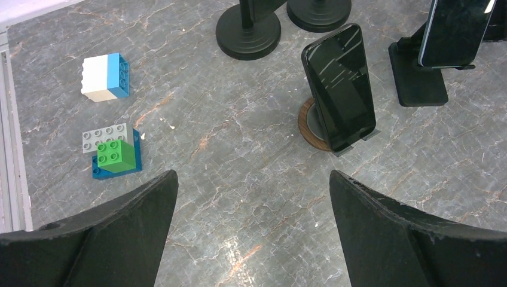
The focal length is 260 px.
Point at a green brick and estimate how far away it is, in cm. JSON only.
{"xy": [115, 152], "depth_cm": 33.3}
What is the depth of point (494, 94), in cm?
39.4
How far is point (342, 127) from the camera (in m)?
0.32
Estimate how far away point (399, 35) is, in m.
0.43
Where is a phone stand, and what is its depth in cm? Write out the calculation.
Pixel: (319, 16)
Edge pixels: (289, 16), (348, 16)
Apparent size = 348 - 289 = 59 px
Real size ≈ 10.1 cm
Depth = focal length * real size / apparent size = 260 * 10.1 / 59 = 44.5 cm
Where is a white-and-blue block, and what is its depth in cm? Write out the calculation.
Pixel: (104, 82)
Edge pixels: (101, 56), (108, 99)
Apparent size = sqrt((108 - 101)^2 + (99 - 56)^2) = 44 px
Real size ≈ 7.0 cm
Depth = focal length * real size / apparent size = 260 * 7.0 / 44 = 41.4 cm
